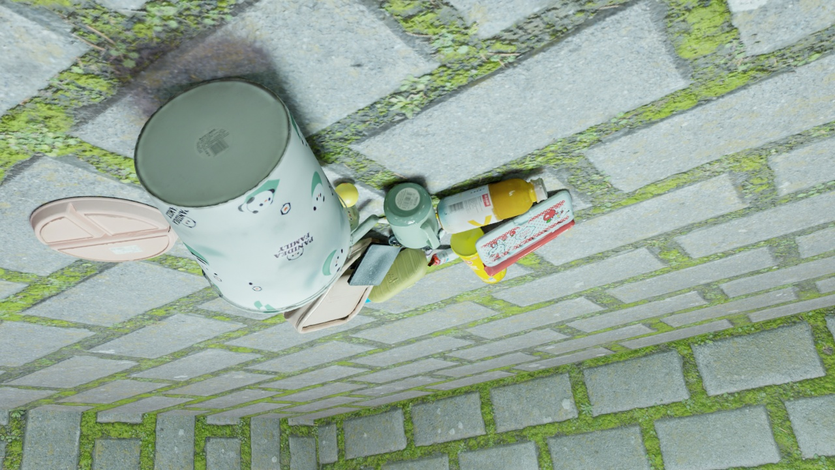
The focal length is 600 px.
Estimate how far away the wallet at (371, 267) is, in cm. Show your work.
Opposite edges: (349, 283), (401, 247)
True span across the line of sight ~ 12.8 cm
Apparent span = sqrt((401 - 349)**2 + (283 - 247)**2) = 63 px
Distance from the camera = focal length * true span / apparent span = 600 * 12.8 / 63 = 121.9 cm
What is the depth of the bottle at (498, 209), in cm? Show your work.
Opposite edges: (438, 218), (545, 188)
True span across the line of sight ~ 19.3 cm
Apparent span = sqrt((545 - 438)**2 + (218 - 188)**2) = 111 px
Distance from the camera = focal length * true span / apparent span = 600 * 19.3 / 111 = 104.3 cm
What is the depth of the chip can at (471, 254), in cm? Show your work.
Opposite edges: (462, 232), (493, 283)
True span across the line of sight ~ 12.8 cm
Apparent span = sqrt((493 - 462)**2 + (283 - 232)**2) = 60 px
Distance from the camera = focal length * true span / apparent span = 600 * 12.8 / 60 = 128.0 cm
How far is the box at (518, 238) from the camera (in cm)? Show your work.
Opposite edges: (480, 258), (572, 204)
True span across the line of sight ~ 20.6 cm
Apparent span = sqrt((572 - 480)**2 + (258 - 204)**2) = 107 px
Distance from the camera = focal length * true span / apparent span = 600 * 20.6 / 107 = 115.5 cm
